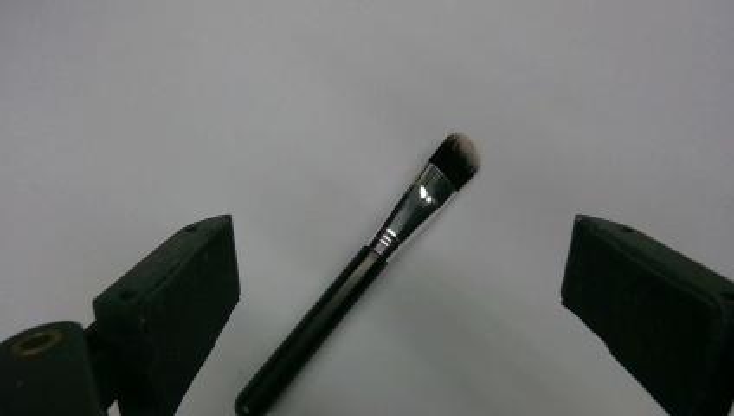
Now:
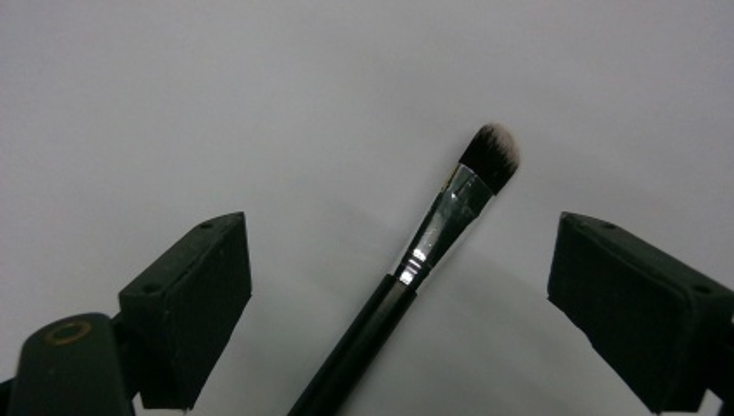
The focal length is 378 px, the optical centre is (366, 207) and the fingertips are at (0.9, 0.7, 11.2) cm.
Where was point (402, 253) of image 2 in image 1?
[377, 229]
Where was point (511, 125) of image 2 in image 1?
[474, 137]
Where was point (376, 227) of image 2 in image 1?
[358, 209]
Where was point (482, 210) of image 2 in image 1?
[445, 201]
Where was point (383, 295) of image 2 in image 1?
[357, 264]
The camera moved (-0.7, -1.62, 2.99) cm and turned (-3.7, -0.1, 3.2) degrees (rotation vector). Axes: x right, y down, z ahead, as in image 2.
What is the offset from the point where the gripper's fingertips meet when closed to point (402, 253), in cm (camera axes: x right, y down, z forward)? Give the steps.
Match in image 1: (377, 229)
Lens distortion: small
With the camera's turn undone = (377, 229) rotated by (3.7, 0.1, -3.2) degrees = (378, 204)
Shift in y = 204 − 253 = -49 px
Pixels from centre = 204 − 207 = -3 px
Depth = (focal length × move down − pixels from centre × move ahead) ÷ shift = (378 × (-1.62) − (-3) × 2.99) ÷ (-49) = (-612.36 − (-8.97)) ÷ (-49) = -603.39 ÷ (-49) = 12.3 cm
Right of the camera = (x − centre x) × depth ÷ focal length = (402 − 366) × 12.3 ÷ 378 = 1.2 cm
Down from the camera = (y − centre y) × depth ÷ focal length = (253 − 207) × 12.3 ÷ 378 = 1.5 cm
Offset = (right, down, depth) − fingertips = (1.2, 1.5, 12.3) − (0.9, 0.7, 11.2) = (0.3, 0.8, 1.1) cm
Between the fingers? maybe
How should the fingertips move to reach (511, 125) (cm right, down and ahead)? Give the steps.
Match in image 1: (474, 137)
Lens distortion: small
With the camera's turn undone = (474, 137) rotated by (3.7, 0.1, -3.2) degrees = (471, 105)
Shift in x = 471 − 511 = -40 px
Pixels from centre = 471 − 366 = 105 px
Depth = (focal length × move right − pixels from centre × move ahead) ÷ shift = (378 × (-0.7) − 105 × 2.99) ÷ (-40) = (-264.6 − 313.95) ÷ (-40) = -578.55 ÷ (-40) = 14.5 cm
Right of the camera = (x − centre x) × depth ÷ focal length = (511 − 366) × 14.5 ÷ 378 = 5.6 cm
Down from the camera = (y − centre y) × depth ÷ focal length = (125 − 207) × 14.5 ÷ 378 = -3.1 cm
Offset = (right, down, depth) − fingertips = (5.6, -3.1, 14.5) − (0.9, 0.7, 11.2) = (4.7, -3.8, 3.3) cm
Between the fingers? no
